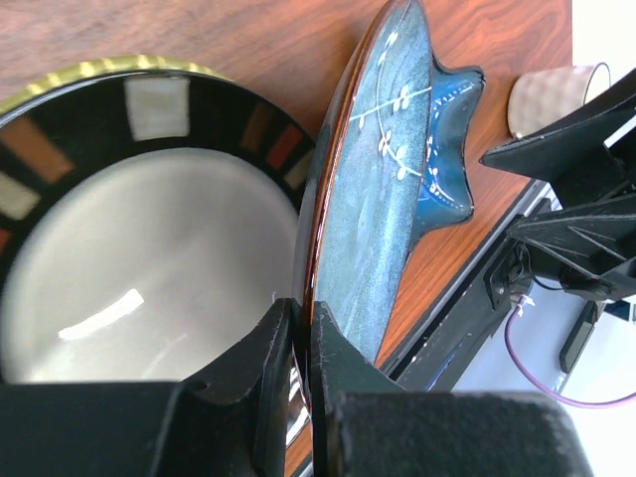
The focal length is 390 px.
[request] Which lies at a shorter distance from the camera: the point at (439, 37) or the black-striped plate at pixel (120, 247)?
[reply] The black-striped plate at pixel (120, 247)
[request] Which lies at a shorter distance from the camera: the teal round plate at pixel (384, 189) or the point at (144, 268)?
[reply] The point at (144, 268)
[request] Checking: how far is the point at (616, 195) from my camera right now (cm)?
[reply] 28.0 cm
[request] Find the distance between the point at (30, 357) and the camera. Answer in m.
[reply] 0.154 m
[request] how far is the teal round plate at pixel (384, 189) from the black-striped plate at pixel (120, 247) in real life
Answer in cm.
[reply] 13.7 cm
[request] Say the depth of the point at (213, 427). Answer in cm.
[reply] 4.1 cm
